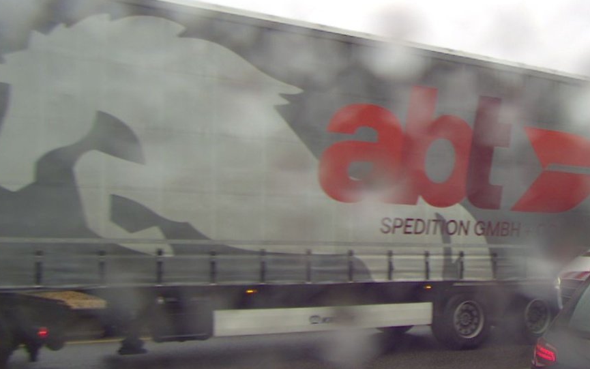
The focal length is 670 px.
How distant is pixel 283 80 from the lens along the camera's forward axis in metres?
8.43

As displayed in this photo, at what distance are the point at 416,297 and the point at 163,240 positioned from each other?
3494 mm

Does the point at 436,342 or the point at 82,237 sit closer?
the point at 82,237

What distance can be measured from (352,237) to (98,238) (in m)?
3.02

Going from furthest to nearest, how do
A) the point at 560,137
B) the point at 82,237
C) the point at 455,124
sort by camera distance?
the point at 560,137 → the point at 455,124 → the point at 82,237

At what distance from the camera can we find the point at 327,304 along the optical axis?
11.1 m

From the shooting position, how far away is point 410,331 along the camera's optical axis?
29.2ft

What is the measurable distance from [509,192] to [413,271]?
1869 mm

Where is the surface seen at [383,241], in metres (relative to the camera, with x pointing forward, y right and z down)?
(8.79, 1.18, 0.71)

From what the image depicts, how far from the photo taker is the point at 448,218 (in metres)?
9.26

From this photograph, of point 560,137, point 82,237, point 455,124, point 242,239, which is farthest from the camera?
point 560,137

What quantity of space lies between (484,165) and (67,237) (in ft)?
18.2

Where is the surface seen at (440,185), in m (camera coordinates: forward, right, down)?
(9.27, 2.06, 0.00)

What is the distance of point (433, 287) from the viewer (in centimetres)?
921

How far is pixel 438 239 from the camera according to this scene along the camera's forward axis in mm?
9140

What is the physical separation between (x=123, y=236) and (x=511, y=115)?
5.69 m

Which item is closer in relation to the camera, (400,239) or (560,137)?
(400,239)

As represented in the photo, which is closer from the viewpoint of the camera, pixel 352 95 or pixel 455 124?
pixel 352 95

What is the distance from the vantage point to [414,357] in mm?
8894

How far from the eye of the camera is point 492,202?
940 cm

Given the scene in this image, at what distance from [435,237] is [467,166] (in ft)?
3.67

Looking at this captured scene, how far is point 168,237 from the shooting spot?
7.80 metres

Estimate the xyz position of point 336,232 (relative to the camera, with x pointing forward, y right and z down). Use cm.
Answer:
(866, 55, 59)
